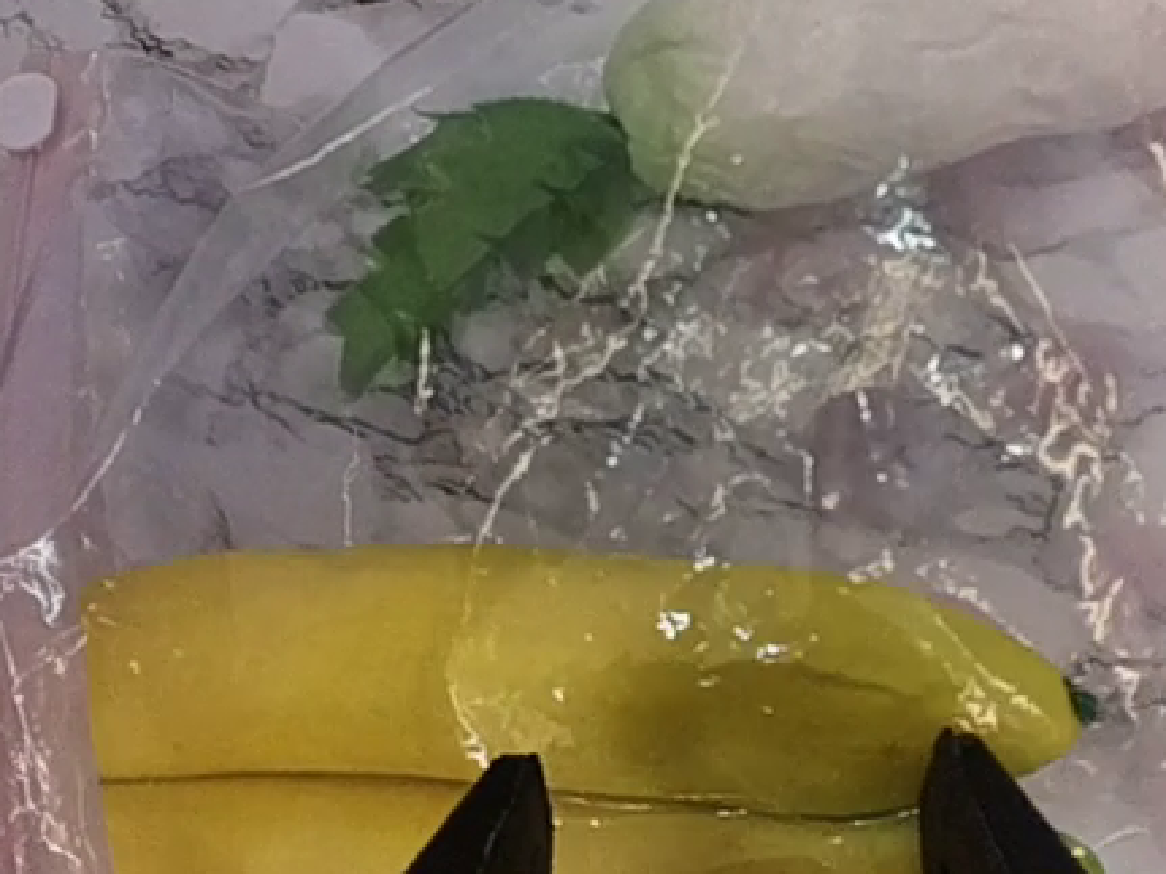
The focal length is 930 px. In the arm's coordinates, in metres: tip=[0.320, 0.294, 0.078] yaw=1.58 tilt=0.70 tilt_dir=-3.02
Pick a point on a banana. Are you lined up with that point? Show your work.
Banana: pixel (764, 691)
Where the gripper would land, going straight down: (739, 775)
Error right in the image ≈ 0.003 m
Error up in the image ≈ 0.010 m
Image right, in the arm's axes = (cos(yaw), sin(yaw)) = (cos(1.58), sin(1.58)) = (-0.009, 1.000)
Image up, in the arm's axes = (-sin(yaw), cos(yaw)) = (-1.000, -0.009)
Move = error right × image right + error up × image up = 0.003 × (-0.009, 1.000) + 0.010 × (-1.000, -0.009) = (-0.010, 0.003) m
New position = tip + move = (0.320, 0.294) + (-0.010, 0.003) = (0.310, 0.297) m
Distance to move = √((-0.010)² + 0.003²) = 0.010 m
Lined up (within 0.02 m)? 0.010 < 0.02, so yes
